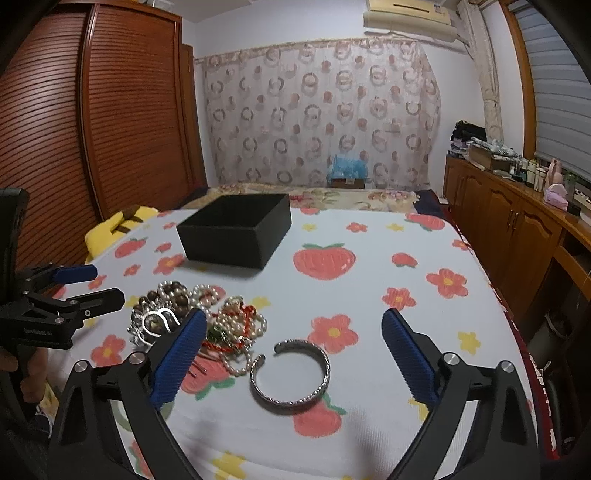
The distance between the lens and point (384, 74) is 147cm.
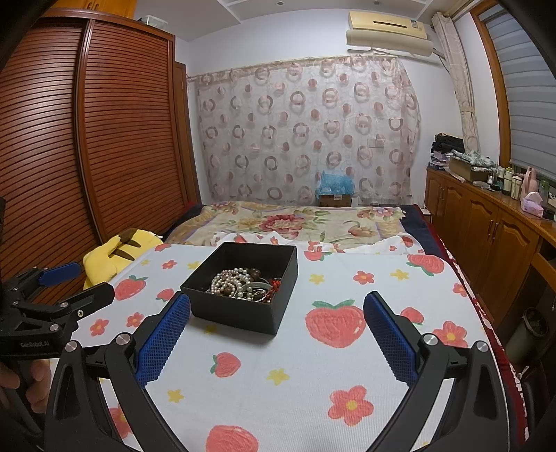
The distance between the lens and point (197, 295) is 25cm.
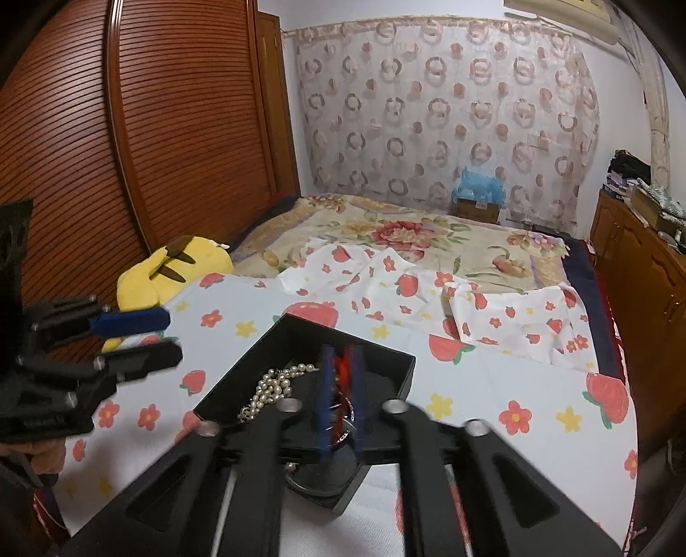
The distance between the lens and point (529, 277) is 78cm.
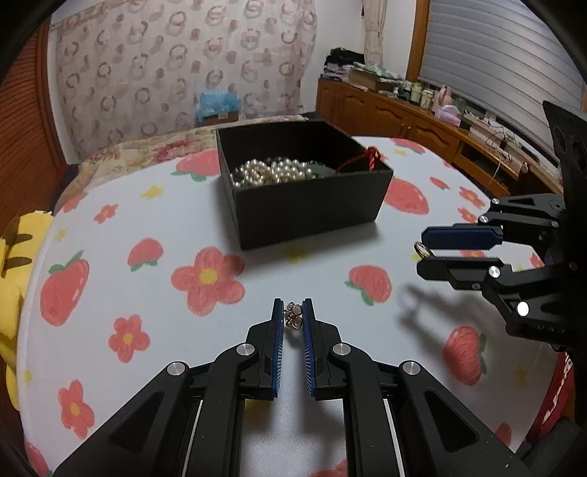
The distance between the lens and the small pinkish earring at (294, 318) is 13cm.
